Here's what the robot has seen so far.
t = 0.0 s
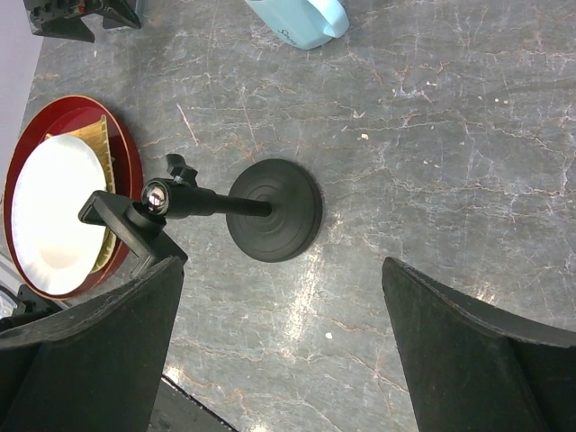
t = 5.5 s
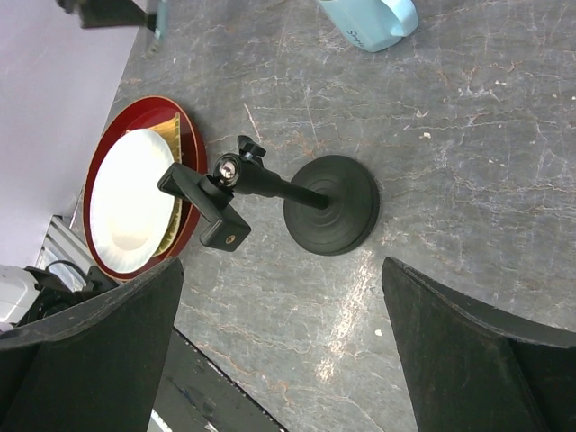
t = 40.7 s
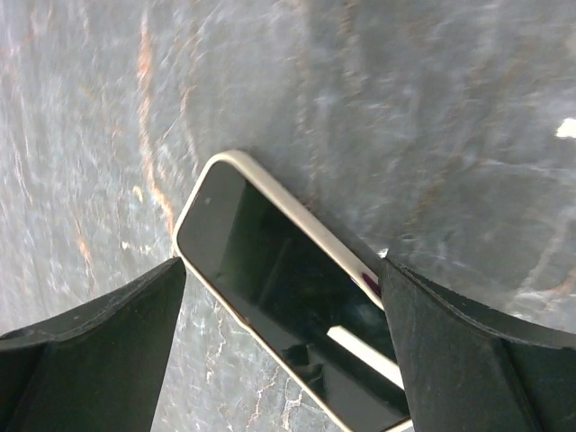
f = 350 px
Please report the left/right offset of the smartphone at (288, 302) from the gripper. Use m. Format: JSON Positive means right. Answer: {"right_m": 0.003}
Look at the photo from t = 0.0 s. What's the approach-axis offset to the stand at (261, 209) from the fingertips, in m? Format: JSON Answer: {"result_m": 0.155}
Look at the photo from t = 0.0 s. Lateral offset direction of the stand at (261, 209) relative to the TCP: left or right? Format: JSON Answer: {"result": "left"}
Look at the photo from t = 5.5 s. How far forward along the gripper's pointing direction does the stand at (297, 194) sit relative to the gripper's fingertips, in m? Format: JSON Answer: {"result_m": 0.146}
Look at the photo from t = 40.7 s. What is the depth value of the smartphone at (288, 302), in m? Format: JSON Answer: {"result_m": 0.174}
